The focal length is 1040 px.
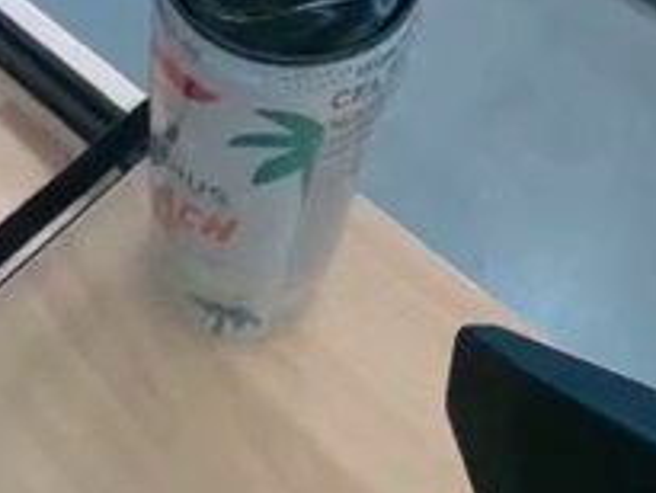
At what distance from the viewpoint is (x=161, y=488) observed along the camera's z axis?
0.32 meters

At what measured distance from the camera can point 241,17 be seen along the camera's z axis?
0.699 ft

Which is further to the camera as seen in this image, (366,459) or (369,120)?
(366,459)

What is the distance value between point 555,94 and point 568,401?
1579 millimetres

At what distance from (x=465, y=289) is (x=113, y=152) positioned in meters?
0.12

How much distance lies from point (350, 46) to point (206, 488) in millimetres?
163

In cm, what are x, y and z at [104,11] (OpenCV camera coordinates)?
(-35.2, -37.4, 161.9)

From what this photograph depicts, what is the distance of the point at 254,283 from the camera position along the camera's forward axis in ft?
0.98

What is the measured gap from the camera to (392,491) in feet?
1.09

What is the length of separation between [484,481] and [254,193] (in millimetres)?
150

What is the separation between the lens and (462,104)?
159.8 centimetres

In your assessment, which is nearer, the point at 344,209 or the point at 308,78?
the point at 308,78

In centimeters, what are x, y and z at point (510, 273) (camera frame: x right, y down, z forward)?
(22.8, 3.4, 147.8)

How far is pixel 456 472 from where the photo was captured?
0.34 meters

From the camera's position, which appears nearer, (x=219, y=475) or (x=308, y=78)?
(x=308, y=78)

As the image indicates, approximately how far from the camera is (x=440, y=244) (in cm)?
148.3

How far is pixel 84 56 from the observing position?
0.56 m
